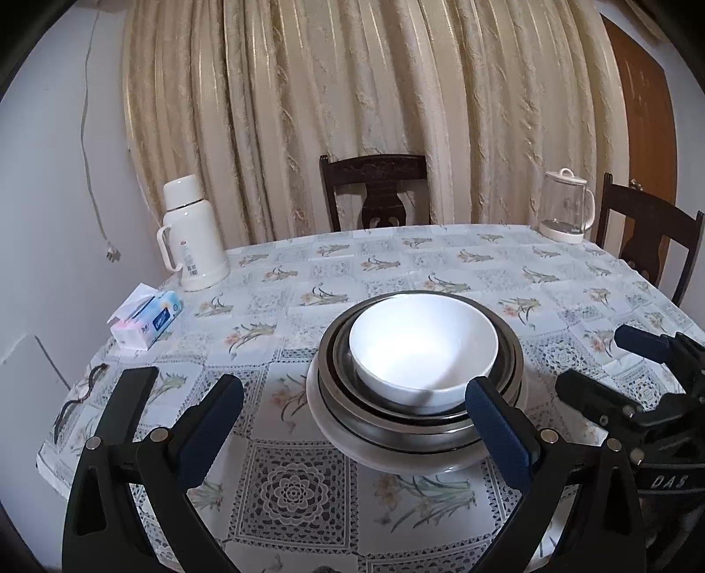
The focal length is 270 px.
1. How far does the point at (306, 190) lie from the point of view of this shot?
Depth: 92 centimeters.
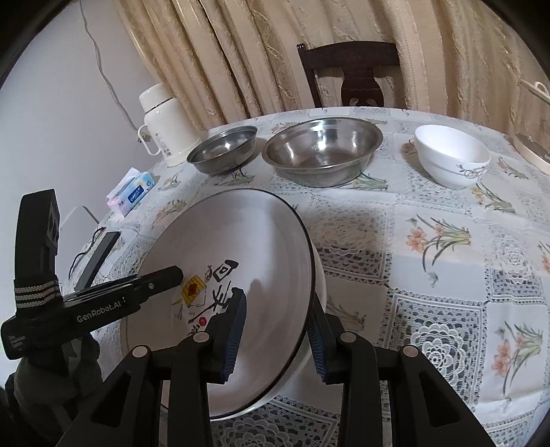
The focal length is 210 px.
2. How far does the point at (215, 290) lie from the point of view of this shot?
Depth: 16 centimeters.
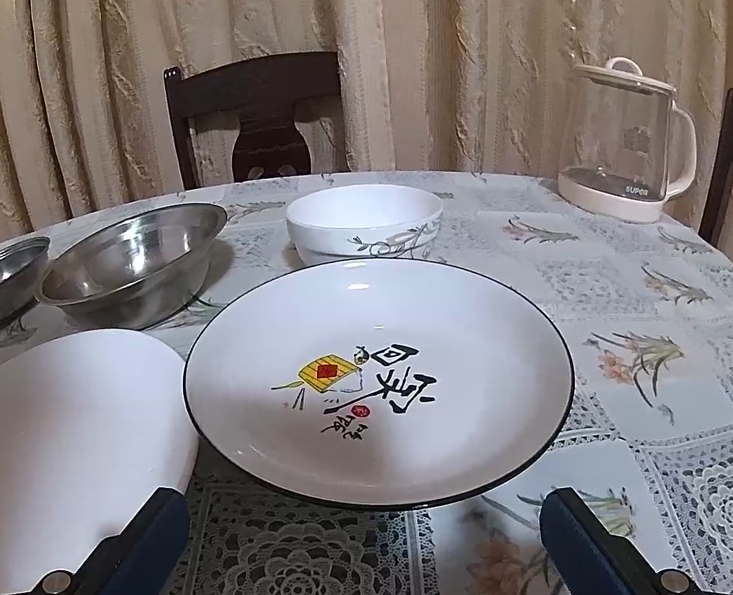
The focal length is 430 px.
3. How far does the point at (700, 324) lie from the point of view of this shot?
Depth: 25 centimeters.
